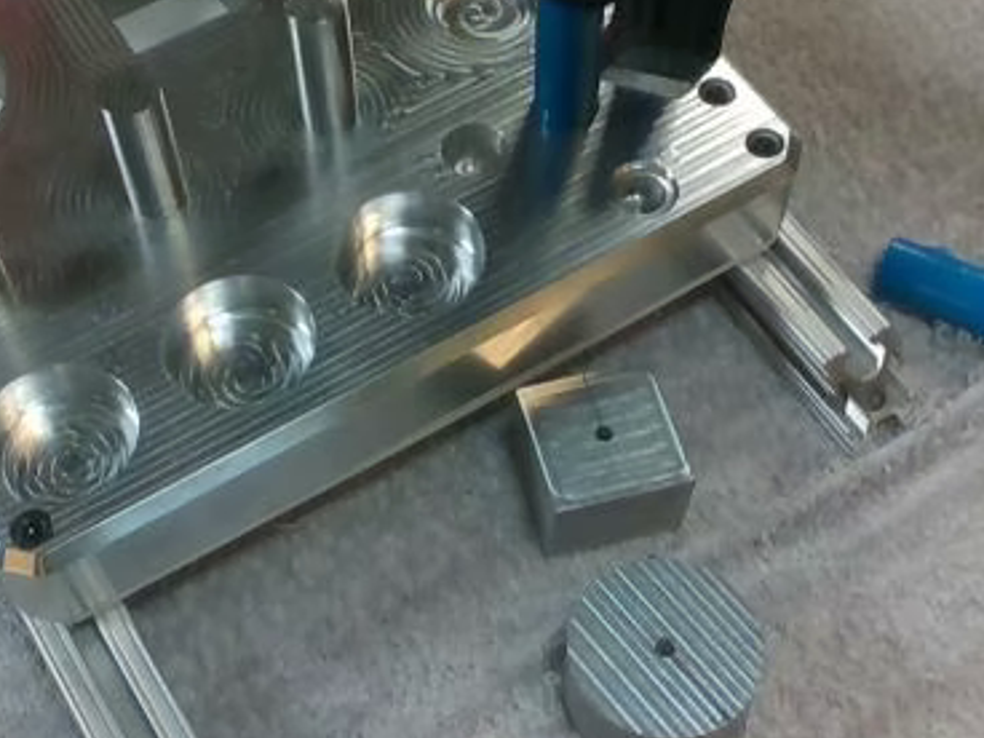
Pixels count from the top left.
I'd like to know the width of the square block seen at (610,477).
about 4.2 centimetres
How far does the machined silver metal fixture plate seen at (247,247) lie from the point of view of this shot?
about 43.9 centimetres
